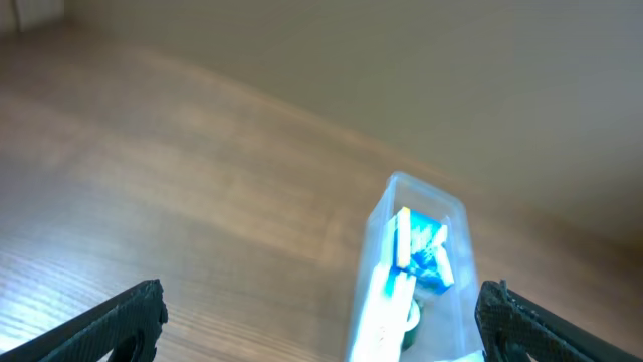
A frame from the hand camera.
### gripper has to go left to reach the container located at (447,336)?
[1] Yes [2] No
2

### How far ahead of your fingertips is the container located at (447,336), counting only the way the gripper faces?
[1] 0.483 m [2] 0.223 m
2

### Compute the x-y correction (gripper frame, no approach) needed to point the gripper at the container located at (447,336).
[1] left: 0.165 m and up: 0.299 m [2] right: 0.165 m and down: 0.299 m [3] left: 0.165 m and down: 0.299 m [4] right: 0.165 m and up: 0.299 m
2

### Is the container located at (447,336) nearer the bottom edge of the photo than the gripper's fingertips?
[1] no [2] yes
2

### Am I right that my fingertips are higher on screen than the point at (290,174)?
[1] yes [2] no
2

